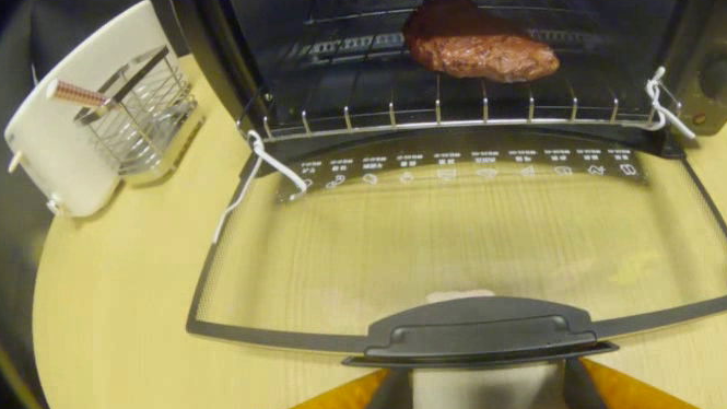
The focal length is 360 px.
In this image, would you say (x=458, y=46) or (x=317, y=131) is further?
(x=317, y=131)

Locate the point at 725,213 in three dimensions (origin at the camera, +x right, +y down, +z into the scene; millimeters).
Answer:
(237, 6, 139)

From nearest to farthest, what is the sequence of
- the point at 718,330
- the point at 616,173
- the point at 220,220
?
the point at 718,330 → the point at 616,173 → the point at 220,220

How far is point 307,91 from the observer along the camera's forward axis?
0.256 metres

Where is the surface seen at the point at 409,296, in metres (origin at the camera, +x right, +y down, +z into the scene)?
(0.022, 0.054, 0.173)

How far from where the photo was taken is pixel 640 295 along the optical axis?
0.133m

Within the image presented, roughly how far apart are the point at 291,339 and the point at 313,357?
34mm

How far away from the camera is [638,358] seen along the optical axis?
4.60 inches

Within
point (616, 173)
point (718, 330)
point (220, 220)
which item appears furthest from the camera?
point (220, 220)

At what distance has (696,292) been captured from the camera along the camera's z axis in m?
0.120

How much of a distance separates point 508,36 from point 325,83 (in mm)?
151

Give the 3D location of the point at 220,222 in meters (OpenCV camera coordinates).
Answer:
(-0.104, 0.013, 0.235)

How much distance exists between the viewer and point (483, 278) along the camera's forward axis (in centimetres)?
16.7

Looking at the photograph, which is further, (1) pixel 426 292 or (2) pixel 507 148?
(2) pixel 507 148

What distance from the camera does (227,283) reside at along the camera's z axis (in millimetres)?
210

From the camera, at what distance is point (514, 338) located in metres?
0.108

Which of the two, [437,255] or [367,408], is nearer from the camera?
[367,408]

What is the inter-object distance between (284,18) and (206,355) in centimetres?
26.3

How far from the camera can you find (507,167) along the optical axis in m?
0.203

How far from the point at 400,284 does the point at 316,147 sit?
0.368 feet

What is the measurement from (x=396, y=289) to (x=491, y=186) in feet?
0.294

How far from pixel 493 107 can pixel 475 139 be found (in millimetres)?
34

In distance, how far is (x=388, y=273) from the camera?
0.603ft
